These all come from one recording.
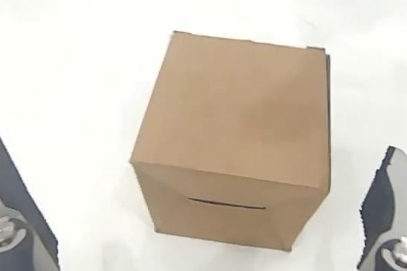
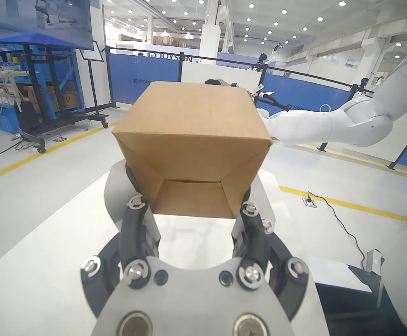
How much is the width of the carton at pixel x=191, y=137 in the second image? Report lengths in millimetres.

about 83 millimeters

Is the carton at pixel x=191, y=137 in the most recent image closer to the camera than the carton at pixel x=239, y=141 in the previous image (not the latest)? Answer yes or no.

yes

